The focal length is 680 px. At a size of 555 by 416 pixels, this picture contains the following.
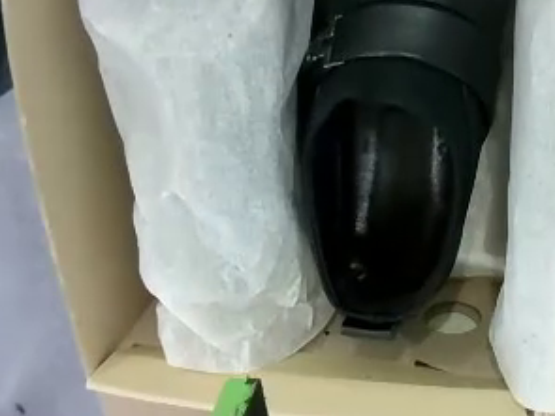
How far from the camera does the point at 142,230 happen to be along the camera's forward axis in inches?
10.67

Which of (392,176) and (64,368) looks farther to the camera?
(64,368)

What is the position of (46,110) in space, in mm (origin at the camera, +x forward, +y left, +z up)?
(268, 96, 39)

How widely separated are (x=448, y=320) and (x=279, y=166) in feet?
0.433

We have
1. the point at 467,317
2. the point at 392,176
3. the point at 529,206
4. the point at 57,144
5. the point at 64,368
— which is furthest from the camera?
the point at 64,368

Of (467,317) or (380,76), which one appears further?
(467,317)

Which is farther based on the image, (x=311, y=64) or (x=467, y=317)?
(x=467, y=317)

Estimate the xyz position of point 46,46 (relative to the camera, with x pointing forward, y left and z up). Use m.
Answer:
(0.263, 0.096, 0.064)

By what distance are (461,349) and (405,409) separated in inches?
1.95

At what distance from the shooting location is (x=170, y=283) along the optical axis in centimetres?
27.4

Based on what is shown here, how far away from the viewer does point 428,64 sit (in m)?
0.220

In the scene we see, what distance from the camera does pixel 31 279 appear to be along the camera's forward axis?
1.881 meters

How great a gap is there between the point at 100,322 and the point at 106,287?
18mm

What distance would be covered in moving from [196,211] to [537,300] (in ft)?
0.421

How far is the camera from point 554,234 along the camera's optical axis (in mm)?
215

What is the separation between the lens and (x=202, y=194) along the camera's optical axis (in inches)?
9.84

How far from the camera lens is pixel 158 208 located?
258mm

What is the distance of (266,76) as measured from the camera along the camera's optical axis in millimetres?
233

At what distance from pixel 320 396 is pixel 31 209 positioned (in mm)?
1620

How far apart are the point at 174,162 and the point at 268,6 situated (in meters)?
0.066

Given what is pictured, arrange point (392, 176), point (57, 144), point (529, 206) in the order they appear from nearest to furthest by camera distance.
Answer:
point (529, 206), point (392, 176), point (57, 144)

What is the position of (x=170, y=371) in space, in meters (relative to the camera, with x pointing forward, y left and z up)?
(0.317, 0.052, -0.077)

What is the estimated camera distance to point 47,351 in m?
2.000
